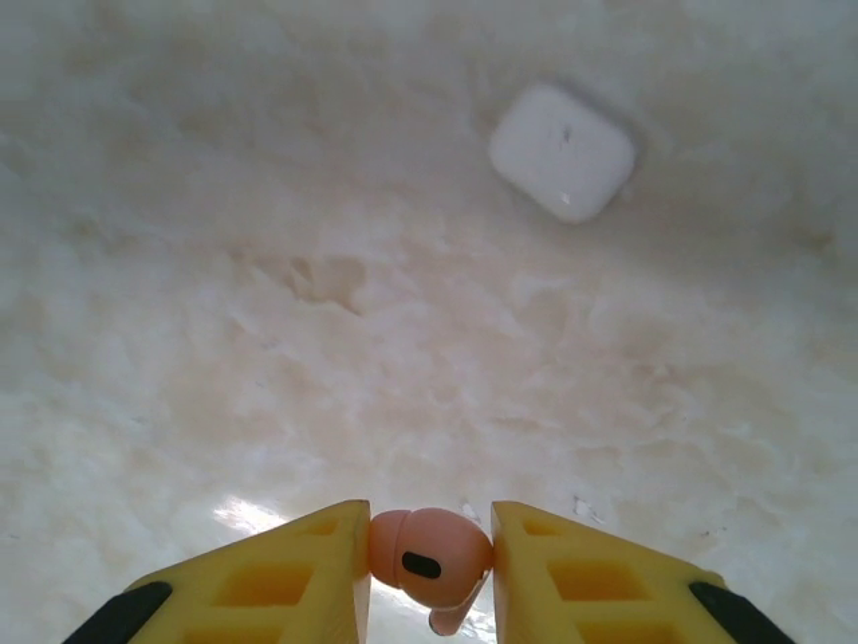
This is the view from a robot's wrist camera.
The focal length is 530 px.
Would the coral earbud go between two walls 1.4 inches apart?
Yep.

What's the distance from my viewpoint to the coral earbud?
Close to 3.3 inches.

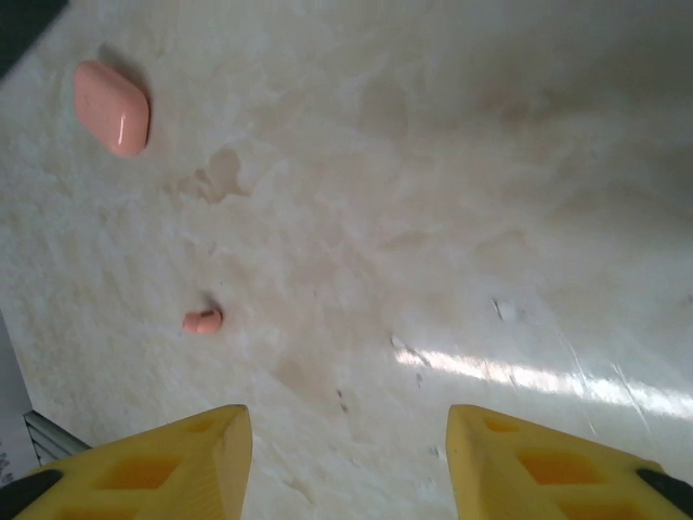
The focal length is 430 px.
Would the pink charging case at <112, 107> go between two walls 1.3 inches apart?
Nope.

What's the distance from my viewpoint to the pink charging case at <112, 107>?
Close to 9.5 inches.

